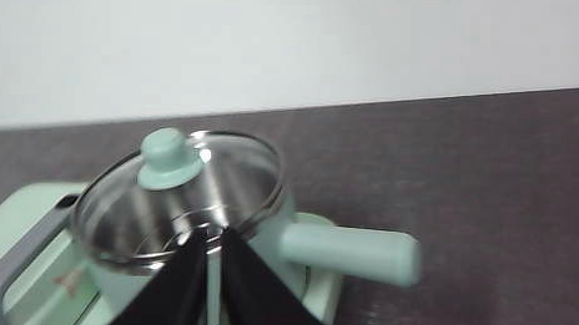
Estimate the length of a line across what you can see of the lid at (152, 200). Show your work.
Actual size ≈ 15.6 cm
Edges: (71, 228), (279, 158)
Size in pixels = sqrt((279 - 71)^2 + (228 - 158)^2) = 219 px
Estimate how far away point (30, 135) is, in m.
1.013
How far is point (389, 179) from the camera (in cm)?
59.9
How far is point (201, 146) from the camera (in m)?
0.457
